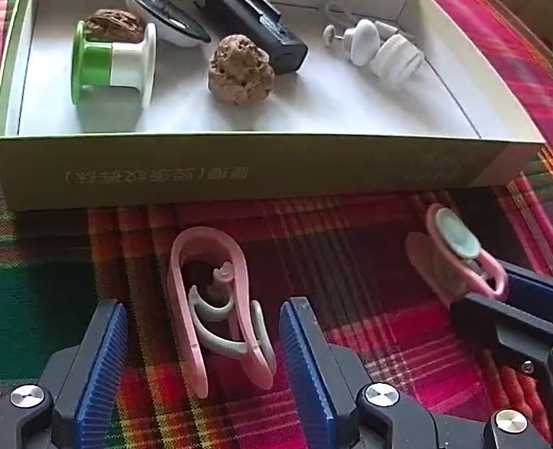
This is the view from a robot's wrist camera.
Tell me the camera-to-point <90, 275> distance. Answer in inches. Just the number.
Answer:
5.1
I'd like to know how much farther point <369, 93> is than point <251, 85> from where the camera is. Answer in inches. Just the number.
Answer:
2.2
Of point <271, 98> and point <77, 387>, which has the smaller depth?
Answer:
point <77, 387>
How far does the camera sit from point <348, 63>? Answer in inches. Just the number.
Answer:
9.2
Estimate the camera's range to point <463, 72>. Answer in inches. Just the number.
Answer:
9.5
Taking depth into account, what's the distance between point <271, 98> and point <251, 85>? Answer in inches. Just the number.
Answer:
1.2
